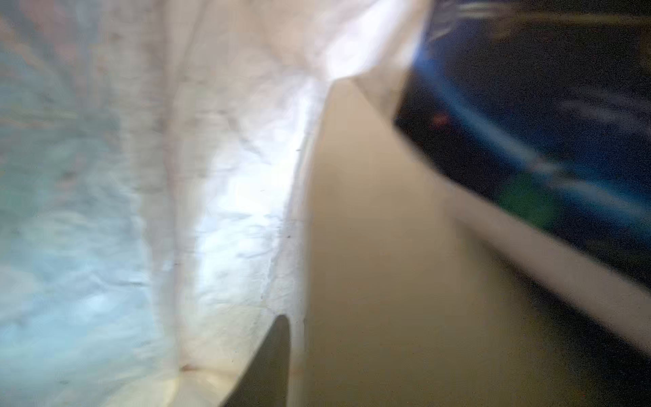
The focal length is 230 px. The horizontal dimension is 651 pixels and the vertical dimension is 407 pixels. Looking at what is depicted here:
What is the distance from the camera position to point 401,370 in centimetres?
6.4

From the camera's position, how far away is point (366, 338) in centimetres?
7.7

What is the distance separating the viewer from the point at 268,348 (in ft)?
0.242

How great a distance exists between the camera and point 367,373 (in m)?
0.065

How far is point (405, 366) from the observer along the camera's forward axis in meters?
0.065

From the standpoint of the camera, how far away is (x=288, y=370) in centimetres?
7.7
